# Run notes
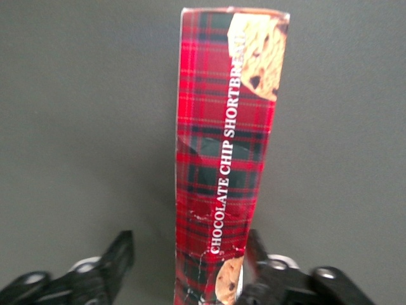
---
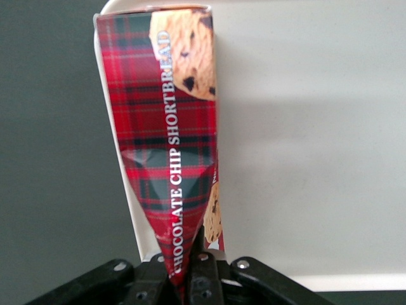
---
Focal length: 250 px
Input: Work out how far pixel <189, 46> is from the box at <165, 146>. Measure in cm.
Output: 3.6 centimeters
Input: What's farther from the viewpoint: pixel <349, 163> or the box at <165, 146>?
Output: pixel <349, 163>
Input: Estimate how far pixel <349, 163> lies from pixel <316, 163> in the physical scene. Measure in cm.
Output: 2.7 centimeters
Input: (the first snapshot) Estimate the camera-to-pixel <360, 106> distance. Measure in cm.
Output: 17.9 centimeters
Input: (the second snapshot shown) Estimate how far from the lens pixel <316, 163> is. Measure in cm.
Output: 19.9 centimeters
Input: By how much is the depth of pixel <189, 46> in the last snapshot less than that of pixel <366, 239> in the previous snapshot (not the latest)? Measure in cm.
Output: 12.3 centimeters
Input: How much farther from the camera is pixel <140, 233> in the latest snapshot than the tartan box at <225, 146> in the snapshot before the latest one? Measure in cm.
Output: 11.3 centimeters
